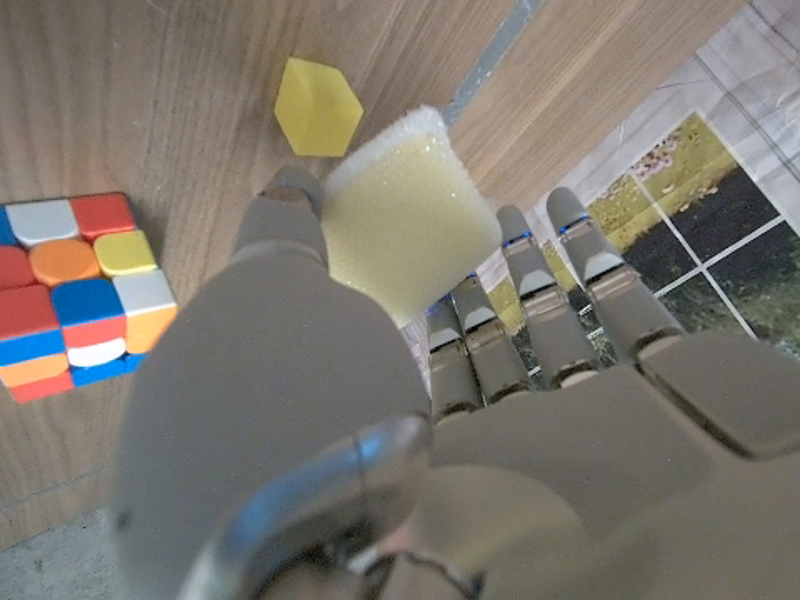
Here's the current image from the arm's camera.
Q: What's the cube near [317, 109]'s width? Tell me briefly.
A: It measures about 0.036 m.
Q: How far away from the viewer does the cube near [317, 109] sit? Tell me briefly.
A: The cube near [317, 109] sits about 0.152 m away.
